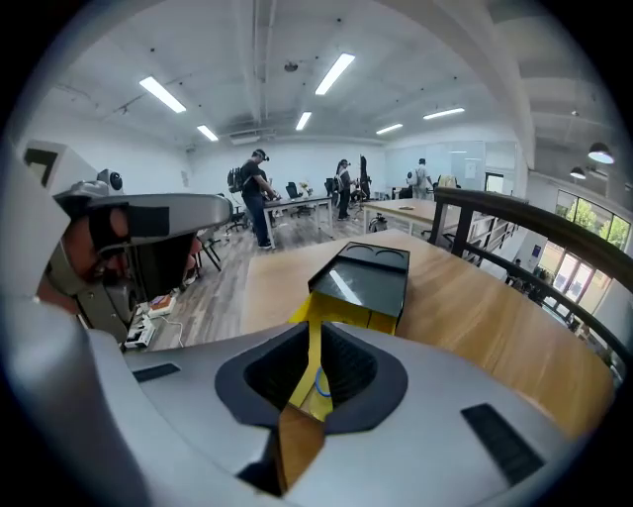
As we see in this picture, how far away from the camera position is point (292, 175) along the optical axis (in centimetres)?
503.5

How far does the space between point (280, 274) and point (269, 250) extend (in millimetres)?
2162

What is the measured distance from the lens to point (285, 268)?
53.3 cm

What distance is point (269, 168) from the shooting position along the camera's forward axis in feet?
15.682

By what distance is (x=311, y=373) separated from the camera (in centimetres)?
21.5

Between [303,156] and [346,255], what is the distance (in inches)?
221.61

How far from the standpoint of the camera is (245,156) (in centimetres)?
446.0

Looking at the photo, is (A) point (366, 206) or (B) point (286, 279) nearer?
(B) point (286, 279)

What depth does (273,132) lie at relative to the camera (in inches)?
161.49

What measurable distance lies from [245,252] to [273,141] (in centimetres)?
428.2

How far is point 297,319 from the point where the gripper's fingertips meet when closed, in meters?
0.207

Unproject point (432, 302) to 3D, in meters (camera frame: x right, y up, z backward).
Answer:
(0.301, -0.133, -0.320)

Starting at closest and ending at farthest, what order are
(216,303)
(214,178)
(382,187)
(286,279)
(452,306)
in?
(452,306) → (286,279) → (216,303) → (214,178) → (382,187)

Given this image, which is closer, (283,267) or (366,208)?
(283,267)

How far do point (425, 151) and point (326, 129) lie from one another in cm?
343.6

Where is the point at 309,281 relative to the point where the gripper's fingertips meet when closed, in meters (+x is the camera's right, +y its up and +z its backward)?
(-0.010, -0.017, -0.235)

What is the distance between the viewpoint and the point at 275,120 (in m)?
3.868

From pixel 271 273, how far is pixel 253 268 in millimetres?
93

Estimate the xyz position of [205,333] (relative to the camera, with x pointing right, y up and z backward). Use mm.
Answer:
(-1018, -751, -1086)

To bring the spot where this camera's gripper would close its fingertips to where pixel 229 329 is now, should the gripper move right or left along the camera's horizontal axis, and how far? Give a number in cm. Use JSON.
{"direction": "left", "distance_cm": 76.5}

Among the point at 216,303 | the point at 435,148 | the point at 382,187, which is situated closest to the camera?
the point at 216,303

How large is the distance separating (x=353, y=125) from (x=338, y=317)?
21.348ft

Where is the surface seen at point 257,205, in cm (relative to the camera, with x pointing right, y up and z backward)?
(-95.9, 74.6, -229.5)

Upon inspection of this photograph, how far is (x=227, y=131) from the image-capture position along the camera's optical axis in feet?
11.945

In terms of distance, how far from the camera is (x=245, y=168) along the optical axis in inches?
79.33

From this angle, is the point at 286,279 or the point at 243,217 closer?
the point at 286,279

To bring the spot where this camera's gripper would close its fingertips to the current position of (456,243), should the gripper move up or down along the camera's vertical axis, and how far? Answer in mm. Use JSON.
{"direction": "up", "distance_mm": 93}
